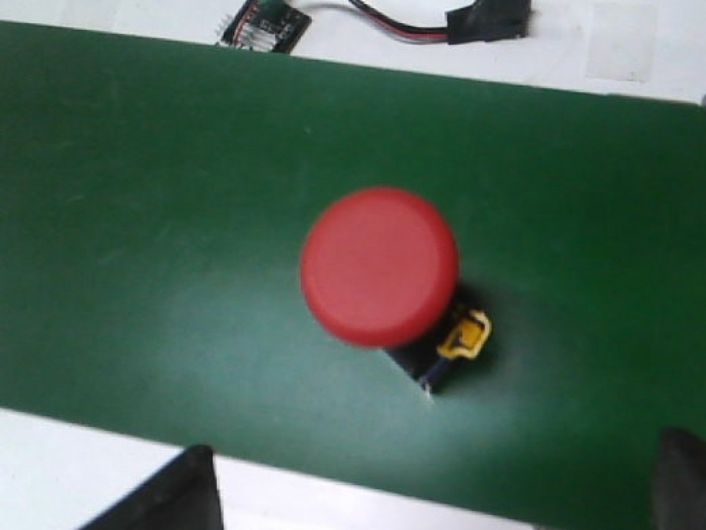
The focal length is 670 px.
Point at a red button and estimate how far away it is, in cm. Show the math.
Position in the image: (380, 266)
Edges: (379, 187), (379, 347)
Span in pixels = 347 - 187 = 160 px
True span ≈ 3.9 cm
Depth = focal length * true span / span in pixels = 670 * 3.9 / 160 = 16.3 cm
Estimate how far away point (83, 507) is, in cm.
29.8
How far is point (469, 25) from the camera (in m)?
0.32
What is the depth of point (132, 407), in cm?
23.1
